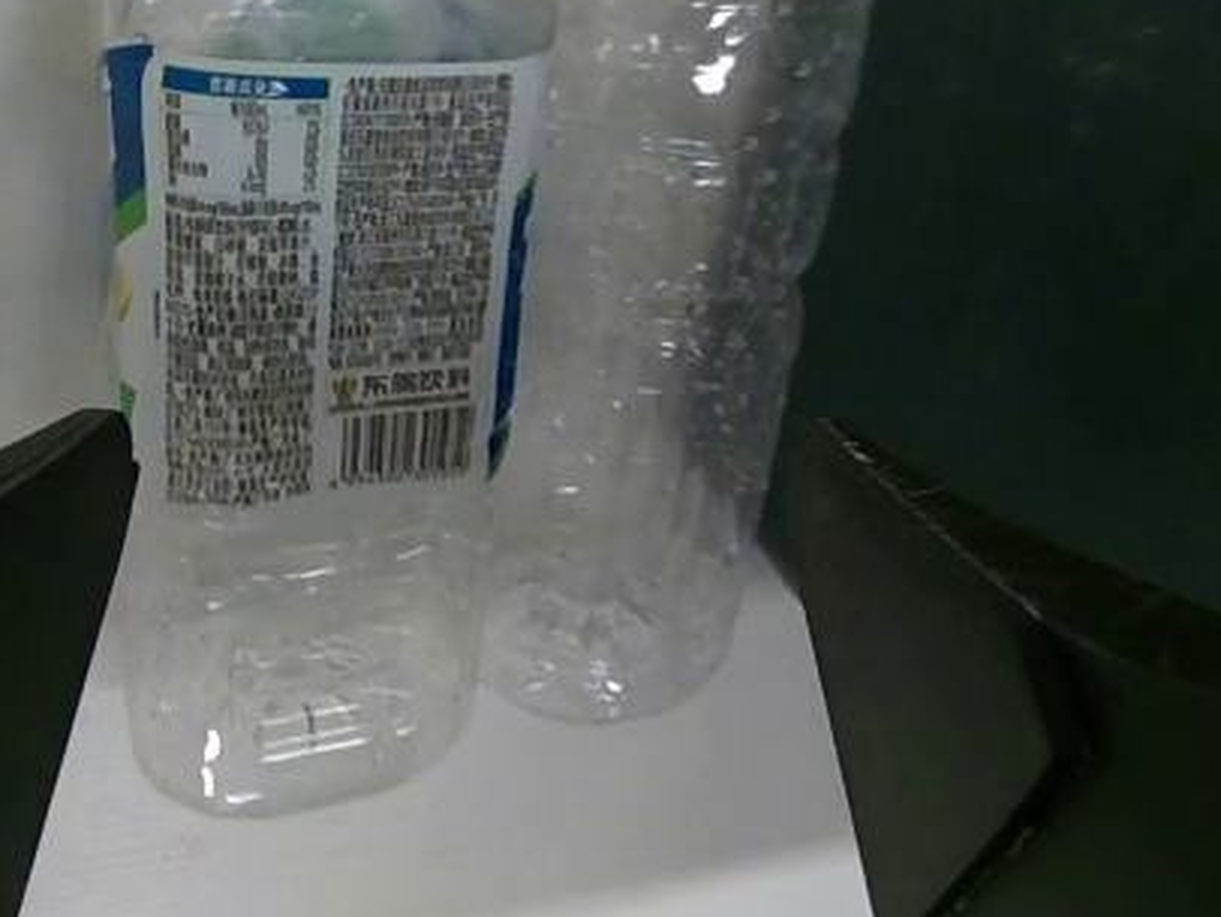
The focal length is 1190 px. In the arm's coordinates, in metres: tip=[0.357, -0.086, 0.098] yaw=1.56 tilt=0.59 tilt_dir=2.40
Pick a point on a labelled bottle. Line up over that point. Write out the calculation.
Labelled bottle: at (326, 10)
Spot straight below the gripper: (379, 343)
Error right in the picture ≈ -0.006 m
Error up in the picture ≈ 0.048 m
Picture right, in the arm's axes = (cos(yaw), sin(yaw)) = (cos(1.56), sin(1.56)) = (0.011, 1.000)
Picture up, in the arm's axes = (-sin(yaw), cos(yaw)) = (-1.000, 0.011)
Move = error right × picture right + error up × picture up = -0.006 × (0.011, 1.000) + 0.048 × (-1.000, 0.011) = (-0.048, -0.005) m
New position = tip + move = (0.357, -0.086) + (-0.048, -0.005) = (0.309, -0.091) m
Distance to move = √((-0.048)² + (-0.005)²) = 0.048 m
Lined up already (within 0.02 m)? 0.048 ≥ 0.02, so no
